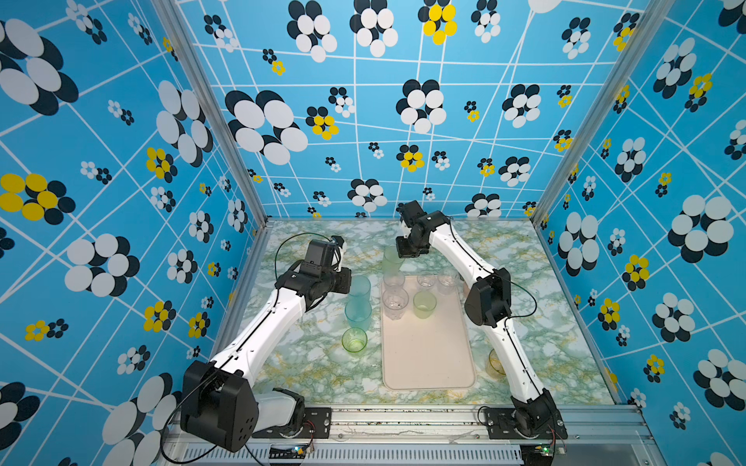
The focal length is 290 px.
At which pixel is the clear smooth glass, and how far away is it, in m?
(394, 300), 0.957 m
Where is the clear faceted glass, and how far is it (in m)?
(447, 279), 1.009 m
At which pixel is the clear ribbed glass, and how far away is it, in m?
(426, 280), 1.009 m
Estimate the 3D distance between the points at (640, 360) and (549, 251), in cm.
50.2
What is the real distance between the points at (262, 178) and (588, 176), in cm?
116.7
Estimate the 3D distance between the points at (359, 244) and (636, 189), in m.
0.881
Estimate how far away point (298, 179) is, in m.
1.123
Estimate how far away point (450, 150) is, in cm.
102.6
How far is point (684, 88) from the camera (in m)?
0.660
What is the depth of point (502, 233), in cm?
117.6
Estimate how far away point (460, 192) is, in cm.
117.3
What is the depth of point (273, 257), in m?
1.102
